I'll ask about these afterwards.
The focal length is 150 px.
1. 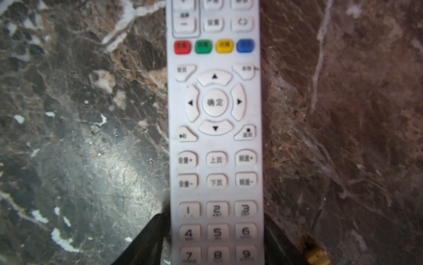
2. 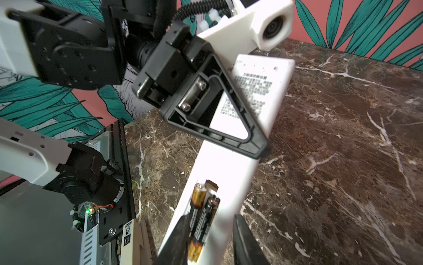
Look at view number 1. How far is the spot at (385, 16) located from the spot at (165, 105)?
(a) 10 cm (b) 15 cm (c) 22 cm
(b)
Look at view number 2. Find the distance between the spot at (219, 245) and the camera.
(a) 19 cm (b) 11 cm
(b)
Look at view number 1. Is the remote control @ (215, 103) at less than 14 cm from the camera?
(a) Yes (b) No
(a)
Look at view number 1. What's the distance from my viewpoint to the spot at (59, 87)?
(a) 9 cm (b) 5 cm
(a)
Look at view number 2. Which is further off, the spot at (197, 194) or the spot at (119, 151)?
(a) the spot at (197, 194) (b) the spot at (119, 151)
(b)
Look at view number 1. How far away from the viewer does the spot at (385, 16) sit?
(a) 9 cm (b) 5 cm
(a)
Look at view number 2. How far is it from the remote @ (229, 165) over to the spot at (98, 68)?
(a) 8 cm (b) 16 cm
(b)
